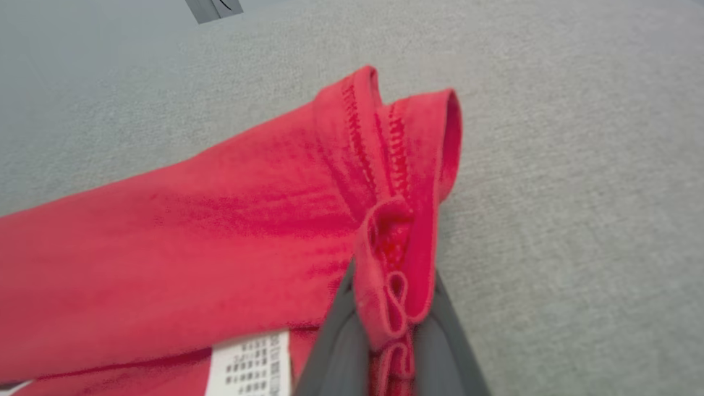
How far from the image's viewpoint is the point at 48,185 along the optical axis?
0.651ft

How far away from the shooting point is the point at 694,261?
0.332ft

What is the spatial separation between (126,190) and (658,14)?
0.299m

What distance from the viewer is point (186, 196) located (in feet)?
0.460

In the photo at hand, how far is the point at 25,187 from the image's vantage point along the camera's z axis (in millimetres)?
202

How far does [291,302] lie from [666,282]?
121 mm

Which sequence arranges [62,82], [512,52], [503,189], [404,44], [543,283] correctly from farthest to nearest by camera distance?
[62,82] → [404,44] → [512,52] → [503,189] → [543,283]

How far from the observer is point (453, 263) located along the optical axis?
120 mm

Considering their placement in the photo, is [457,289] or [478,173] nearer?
[457,289]

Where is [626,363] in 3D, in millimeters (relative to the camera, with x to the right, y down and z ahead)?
(79, 48, 90)

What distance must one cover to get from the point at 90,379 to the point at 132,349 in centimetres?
2.0

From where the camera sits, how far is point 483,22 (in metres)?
0.221

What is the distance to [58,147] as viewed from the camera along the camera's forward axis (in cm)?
22.4

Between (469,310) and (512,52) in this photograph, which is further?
(512,52)

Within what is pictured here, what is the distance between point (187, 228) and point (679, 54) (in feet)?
0.821

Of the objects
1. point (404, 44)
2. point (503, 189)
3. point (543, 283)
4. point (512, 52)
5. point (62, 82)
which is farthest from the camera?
point (62, 82)

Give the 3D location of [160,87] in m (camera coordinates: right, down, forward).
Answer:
(-0.124, -0.072, 0.248)

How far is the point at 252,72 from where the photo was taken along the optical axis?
0.764ft

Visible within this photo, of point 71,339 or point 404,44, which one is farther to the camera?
point 404,44

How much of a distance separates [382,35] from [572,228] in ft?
0.566

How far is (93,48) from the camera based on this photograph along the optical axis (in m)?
0.639

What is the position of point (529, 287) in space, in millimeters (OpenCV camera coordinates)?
(58, 29, 109)

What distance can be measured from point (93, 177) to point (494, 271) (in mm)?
199
